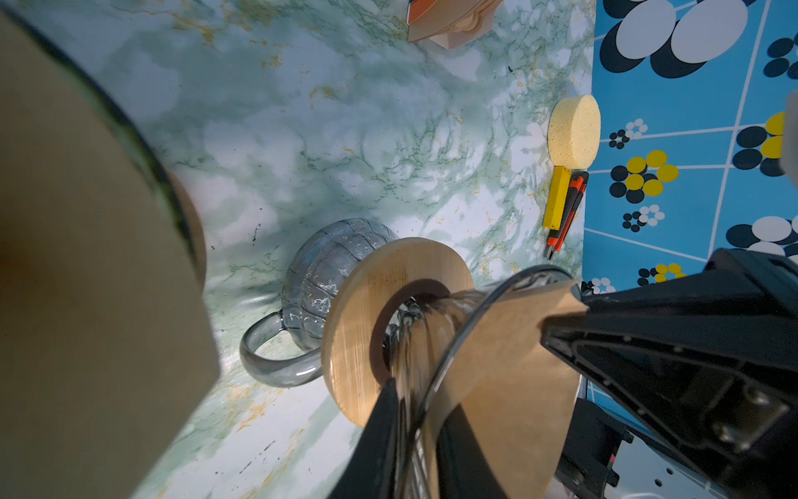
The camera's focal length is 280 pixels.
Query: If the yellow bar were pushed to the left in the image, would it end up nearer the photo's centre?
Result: Yes
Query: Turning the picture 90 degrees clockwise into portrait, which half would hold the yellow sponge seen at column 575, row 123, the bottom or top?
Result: Bottom
